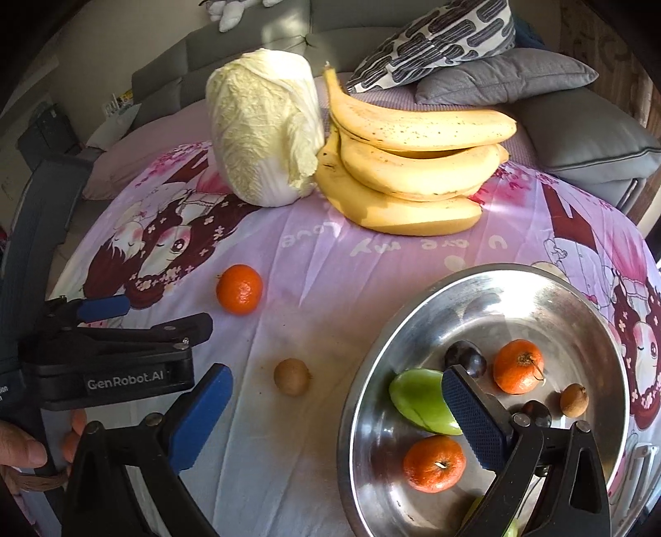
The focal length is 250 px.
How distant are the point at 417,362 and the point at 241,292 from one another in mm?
137

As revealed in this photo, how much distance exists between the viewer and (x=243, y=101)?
140mm

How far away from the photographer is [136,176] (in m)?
0.636

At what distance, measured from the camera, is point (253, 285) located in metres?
0.189

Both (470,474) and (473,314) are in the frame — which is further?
(473,314)

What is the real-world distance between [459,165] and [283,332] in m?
0.204

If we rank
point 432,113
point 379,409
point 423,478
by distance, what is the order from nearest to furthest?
point 423,478, point 379,409, point 432,113

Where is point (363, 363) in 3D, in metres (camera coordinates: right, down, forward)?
(0.016, 0.041, 0.140)

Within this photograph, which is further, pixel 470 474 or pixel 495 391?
pixel 495 391

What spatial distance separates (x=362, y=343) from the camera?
177mm

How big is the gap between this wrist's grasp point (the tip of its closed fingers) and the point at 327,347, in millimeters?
52

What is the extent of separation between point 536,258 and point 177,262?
0.380m

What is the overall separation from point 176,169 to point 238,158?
1.031 ft

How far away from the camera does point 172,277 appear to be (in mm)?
238

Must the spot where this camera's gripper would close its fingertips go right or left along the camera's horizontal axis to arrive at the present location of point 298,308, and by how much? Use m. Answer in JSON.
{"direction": "left", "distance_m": 0.030}

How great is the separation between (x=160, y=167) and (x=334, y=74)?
454 millimetres

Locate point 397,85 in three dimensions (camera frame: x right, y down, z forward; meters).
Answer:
(0.130, -0.431, 0.389)

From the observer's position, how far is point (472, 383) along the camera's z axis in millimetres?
86

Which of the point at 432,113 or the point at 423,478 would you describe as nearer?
the point at 423,478

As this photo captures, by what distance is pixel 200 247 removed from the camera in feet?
0.836

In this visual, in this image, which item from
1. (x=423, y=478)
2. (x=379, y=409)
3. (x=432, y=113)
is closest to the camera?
(x=423, y=478)

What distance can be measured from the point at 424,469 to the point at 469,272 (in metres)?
0.128

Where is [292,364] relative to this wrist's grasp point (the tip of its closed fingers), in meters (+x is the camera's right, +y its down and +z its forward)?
(-0.029, 0.012, 0.031)

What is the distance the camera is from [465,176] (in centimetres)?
18.4

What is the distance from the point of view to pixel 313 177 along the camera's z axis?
22.7 cm

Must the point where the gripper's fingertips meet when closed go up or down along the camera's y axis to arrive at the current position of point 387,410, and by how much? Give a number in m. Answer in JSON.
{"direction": "down", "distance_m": 0.038}

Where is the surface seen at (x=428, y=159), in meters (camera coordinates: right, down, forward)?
(0.081, -0.114, 0.189)
